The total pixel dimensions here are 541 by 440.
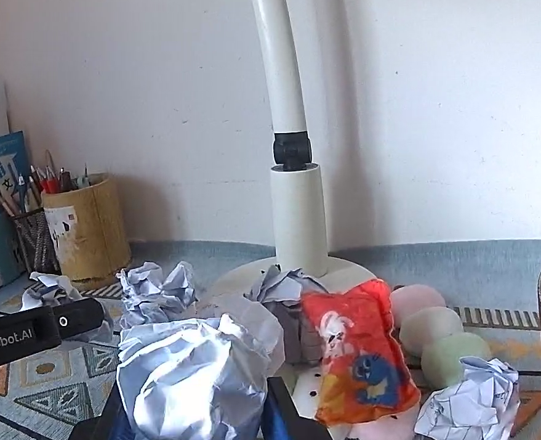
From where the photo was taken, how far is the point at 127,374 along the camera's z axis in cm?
9.4

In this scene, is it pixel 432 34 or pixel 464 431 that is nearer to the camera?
pixel 464 431

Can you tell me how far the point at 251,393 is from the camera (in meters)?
0.097

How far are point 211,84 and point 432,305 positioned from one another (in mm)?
318

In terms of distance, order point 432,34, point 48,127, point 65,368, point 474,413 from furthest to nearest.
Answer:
point 48,127
point 432,34
point 65,368
point 474,413

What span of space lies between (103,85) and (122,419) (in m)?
0.460

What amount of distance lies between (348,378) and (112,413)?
0.413 ft

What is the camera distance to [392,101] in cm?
36.6

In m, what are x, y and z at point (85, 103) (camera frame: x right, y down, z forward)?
(-0.240, -0.166, 0.458)

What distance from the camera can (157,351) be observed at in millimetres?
99

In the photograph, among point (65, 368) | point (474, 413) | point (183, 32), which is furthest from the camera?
point (183, 32)

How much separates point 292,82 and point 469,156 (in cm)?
19.8

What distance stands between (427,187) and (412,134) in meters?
0.057

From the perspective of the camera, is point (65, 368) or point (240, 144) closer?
point (65, 368)

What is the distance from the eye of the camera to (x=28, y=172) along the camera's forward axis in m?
0.487

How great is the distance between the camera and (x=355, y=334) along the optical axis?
0.634 ft

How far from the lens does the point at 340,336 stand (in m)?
0.193

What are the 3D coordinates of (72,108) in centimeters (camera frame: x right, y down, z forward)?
(-26.4, -16.5, 46.4)

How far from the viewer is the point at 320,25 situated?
359mm

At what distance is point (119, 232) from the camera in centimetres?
43.6

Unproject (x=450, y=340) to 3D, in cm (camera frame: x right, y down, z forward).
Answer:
(12.4, 7.4, 22.7)

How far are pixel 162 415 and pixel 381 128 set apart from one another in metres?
0.355

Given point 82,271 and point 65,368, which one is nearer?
point 65,368
